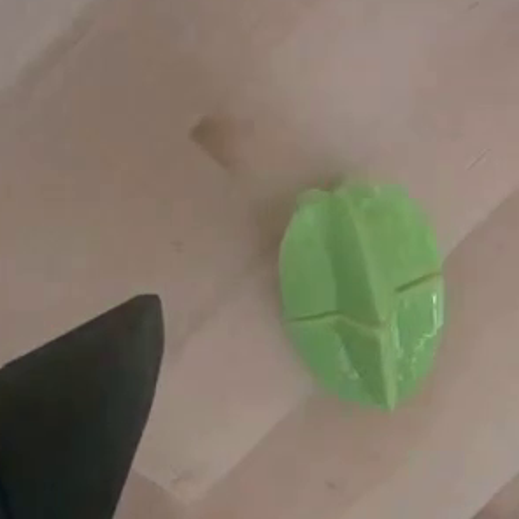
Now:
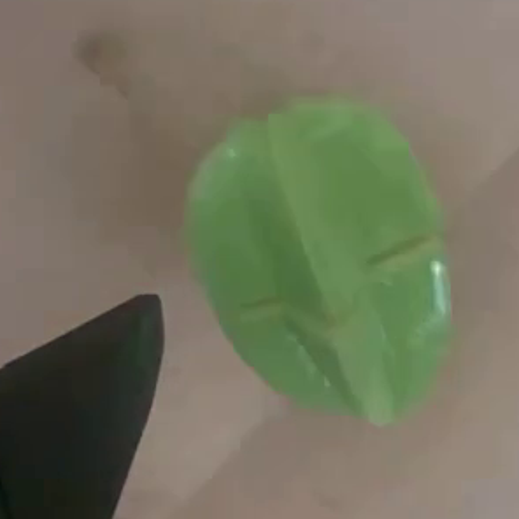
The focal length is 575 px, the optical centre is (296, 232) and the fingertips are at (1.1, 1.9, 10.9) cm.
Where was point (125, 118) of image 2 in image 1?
[227, 185]
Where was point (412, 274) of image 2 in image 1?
[420, 301]
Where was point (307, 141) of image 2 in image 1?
[361, 206]
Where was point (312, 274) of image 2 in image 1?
[370, 289]
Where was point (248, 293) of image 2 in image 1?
[313, 308]
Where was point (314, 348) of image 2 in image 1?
[354, 348]
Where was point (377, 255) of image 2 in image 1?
[401, 285]
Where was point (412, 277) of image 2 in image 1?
[420, 303]
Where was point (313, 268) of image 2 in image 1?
[371, 286]
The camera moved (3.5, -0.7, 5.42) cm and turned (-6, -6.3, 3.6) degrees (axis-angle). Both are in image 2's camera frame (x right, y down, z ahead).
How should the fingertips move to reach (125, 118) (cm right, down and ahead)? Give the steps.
In image 1: (227, 185)
Lens distortion: small
Without the rotation = (227, 185) rotated by (6, 6.3, -3.6) degrees = (285, 127)
Disparity in x = 285 - 125 = 160 px
Pixels from centre = 285 - 296 = -11 px
Depth = (focal length * move right - pixels from centre * move ahead) / disparity = (575 * 3.5 - (-11) * 5.42) / 160 = (2012.5 - (-59.62)) / 160 = 2072.12 / 160 = 13.0 cm
Right of the camera = (x - centre x) * depth / focal length = (125 - 296) * 13.0 / 575 = -3.9 cm
Down from the camera = (y - centre y) * depth / focal length = (118 - 232) * 13.0 / 575 = -2.6 cm
Offset = (right, down, depth) - fingertips = (-3.9, -2.6, 13.0) - (1.1, 1.9, 10.9) = (-5.0, -4.5, 2.1) cm
Between the fingers? no
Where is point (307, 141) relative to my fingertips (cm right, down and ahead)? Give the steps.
In image 1: (361, 206)
Lens distortion: small
Without the rotation = (361, 206) rotated by (6, 6.3, -3.6) degrees = (423, 138)
Disparity in x = 423 - 307 = 116 px
Pixels from centre = 423 - 296 = 127 px
Depth = (focal length * move right - pixels from centre * move ahead) / disparity = (575 * 3.5 - 127 * 5.42) / 116 = (2012.5 - 688.34) / 116 = 1324.16 / 116 = 11.4 cm
Right of the camera = (x - centre x) * depth / focal length = (307 - 296) * 11.4 / 575 = 0.2 cm
Down from the camera = (y - centre y) * depth / focal length = (141 - 232) * 11.4 / 575 = -1.8 cm
Offset = (right, down, depth) - fingertips = (0.2, -1.8, 11.4) - (1.1, 1.9, 10.9) = (-0.9, -3.7, 0.5) cm
Between the fingers? no
